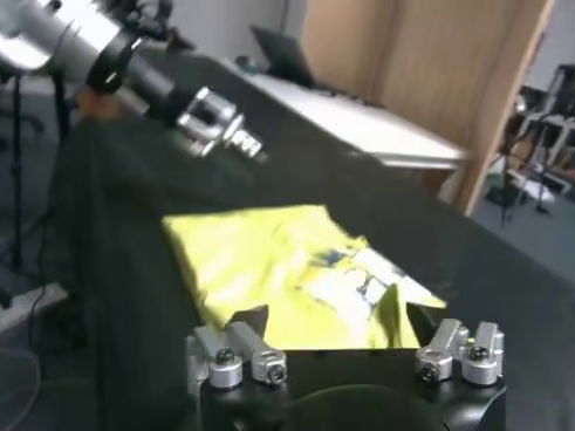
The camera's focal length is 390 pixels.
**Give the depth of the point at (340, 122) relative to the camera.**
48.7 inches

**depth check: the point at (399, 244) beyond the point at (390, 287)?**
yes

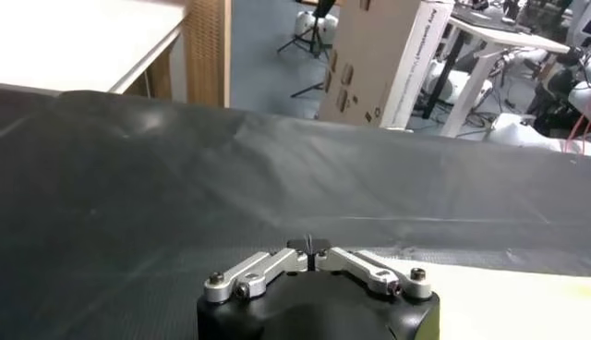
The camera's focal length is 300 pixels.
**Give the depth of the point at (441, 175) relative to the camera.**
13.2 inches

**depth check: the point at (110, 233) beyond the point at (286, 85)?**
no

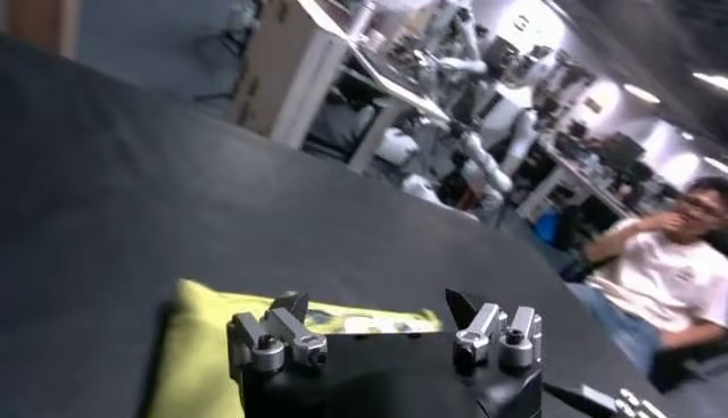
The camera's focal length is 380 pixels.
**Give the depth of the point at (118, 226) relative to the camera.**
12.3 inches

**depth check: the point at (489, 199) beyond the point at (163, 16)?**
no

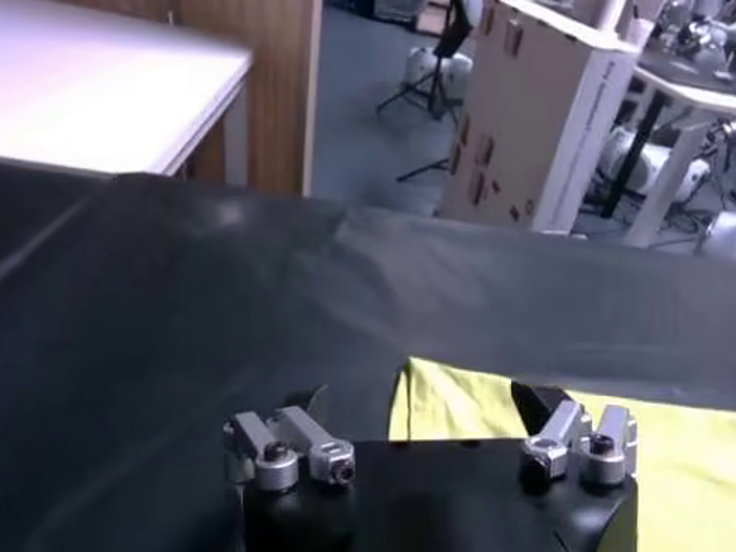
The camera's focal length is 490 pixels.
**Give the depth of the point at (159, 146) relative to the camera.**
21.3 inches

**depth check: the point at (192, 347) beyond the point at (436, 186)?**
no

